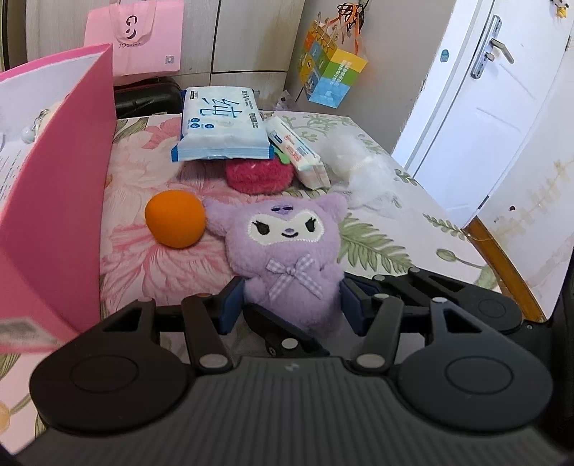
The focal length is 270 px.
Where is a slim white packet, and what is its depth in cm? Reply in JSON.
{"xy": [298, 154], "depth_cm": 23.1}
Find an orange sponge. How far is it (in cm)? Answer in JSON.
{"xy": [175, 219], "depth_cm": 15.9}
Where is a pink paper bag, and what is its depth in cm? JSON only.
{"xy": [144, 36], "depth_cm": 55.4}
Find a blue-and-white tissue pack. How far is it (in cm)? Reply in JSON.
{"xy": [221, 126], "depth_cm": 21.1}
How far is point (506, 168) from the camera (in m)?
1.044
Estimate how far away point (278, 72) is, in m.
1.030
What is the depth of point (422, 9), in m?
0.449
